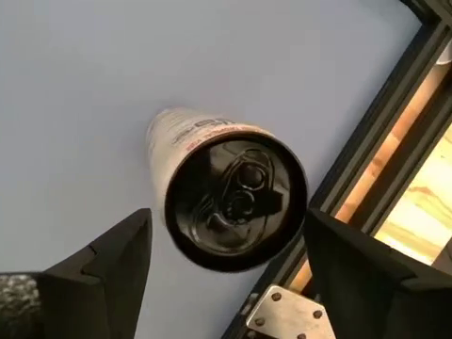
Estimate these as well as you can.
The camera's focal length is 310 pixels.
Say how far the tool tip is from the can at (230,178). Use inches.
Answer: 0.7 inches
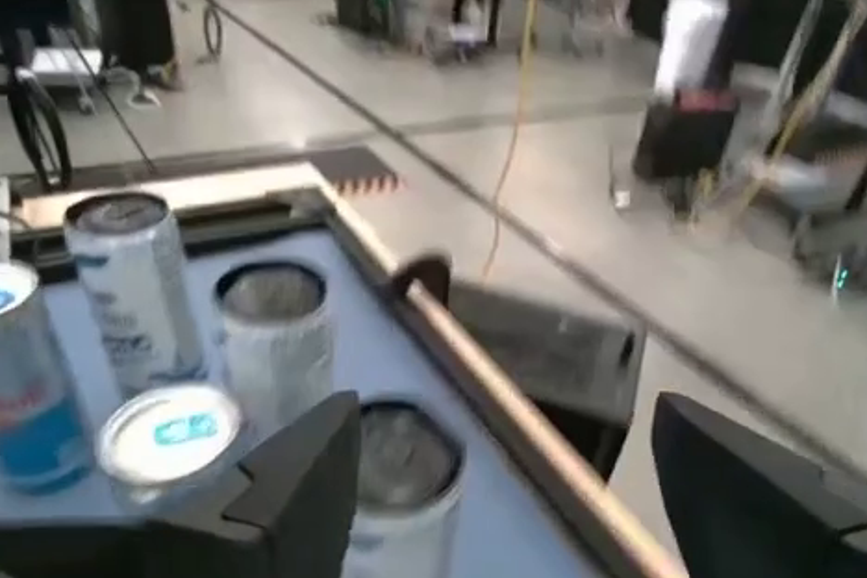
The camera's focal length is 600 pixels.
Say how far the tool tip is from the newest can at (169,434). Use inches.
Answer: 7.2 inches
